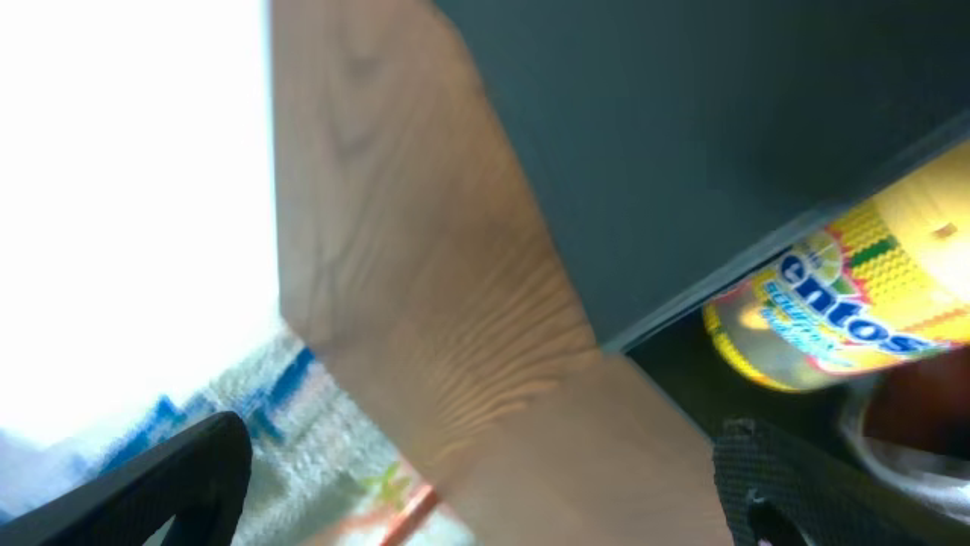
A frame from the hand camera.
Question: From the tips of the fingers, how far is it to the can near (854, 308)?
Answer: 11.4 cm

